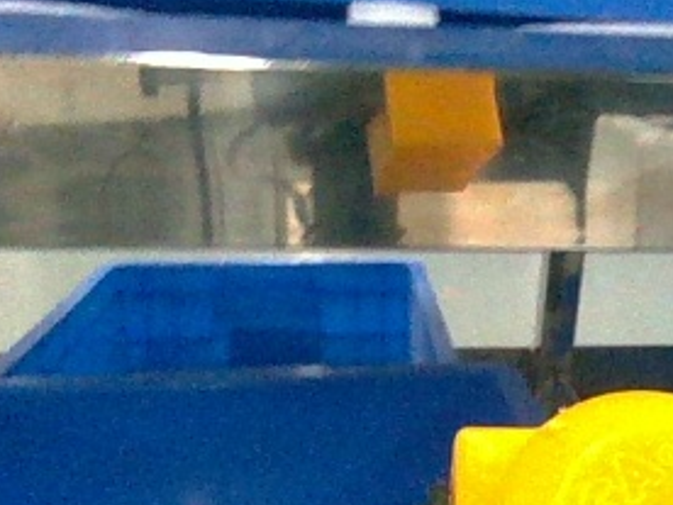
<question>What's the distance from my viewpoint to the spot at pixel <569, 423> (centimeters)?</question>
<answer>7.7 cm.</answer>
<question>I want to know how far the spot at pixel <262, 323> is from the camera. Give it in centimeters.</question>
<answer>Maybe 109.8 cm.</answer>
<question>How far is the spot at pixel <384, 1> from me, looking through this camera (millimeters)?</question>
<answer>Maybe 255 mm.</answer>
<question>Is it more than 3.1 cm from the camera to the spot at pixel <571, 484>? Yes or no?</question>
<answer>yes</answer>
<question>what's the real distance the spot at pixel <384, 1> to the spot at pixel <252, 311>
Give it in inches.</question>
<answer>Best guess: 33.7 in.</answer>
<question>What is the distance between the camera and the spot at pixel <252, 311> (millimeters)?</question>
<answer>The depth is 1095 mm.</answer>
